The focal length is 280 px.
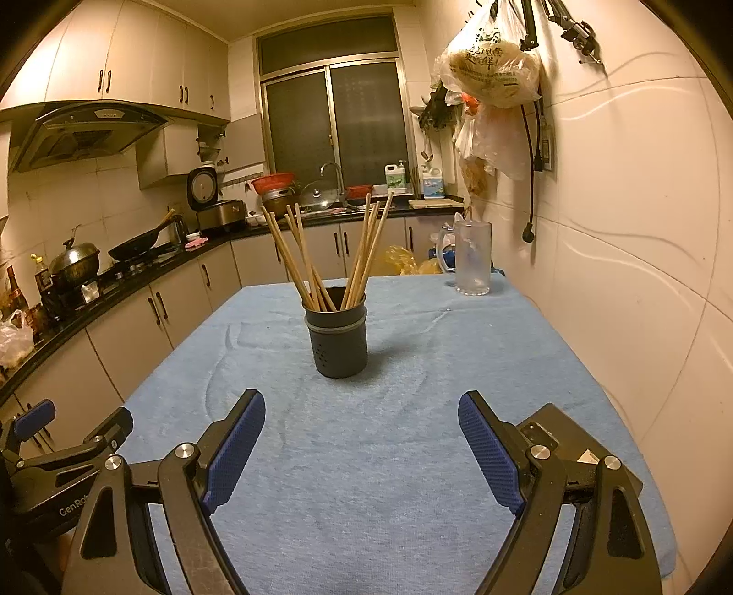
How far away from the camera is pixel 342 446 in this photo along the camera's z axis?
26.6 cm

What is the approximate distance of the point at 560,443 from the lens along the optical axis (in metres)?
0.206

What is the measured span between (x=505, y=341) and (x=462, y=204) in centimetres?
121.7

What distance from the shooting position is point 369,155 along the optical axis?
1883 millimetres

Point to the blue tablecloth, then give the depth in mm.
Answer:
(390, 457), 248 mm

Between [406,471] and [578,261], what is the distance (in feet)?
1.830

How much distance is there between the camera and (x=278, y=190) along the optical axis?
5.807 ft

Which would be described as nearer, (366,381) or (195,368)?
(366,381)

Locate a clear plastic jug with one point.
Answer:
(472, 258)

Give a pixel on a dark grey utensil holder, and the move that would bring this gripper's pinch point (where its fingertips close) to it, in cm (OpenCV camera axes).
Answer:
(338, 338), offset (-2.8, -1.0, 21.0)

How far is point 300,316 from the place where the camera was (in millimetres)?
548

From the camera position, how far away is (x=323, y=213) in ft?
6.193

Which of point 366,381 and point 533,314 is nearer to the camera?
point 366,381

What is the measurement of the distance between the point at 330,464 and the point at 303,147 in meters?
2.223

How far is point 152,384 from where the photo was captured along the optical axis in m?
0.366

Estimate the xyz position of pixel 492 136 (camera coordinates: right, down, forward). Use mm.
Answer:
(358, -489, 591)

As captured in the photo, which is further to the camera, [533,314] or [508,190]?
[508,190]

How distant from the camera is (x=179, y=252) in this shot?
1.299 meters

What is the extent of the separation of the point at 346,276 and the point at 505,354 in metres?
1.361

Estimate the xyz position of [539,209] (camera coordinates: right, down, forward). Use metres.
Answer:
(0.482, -0.289, 0.609)
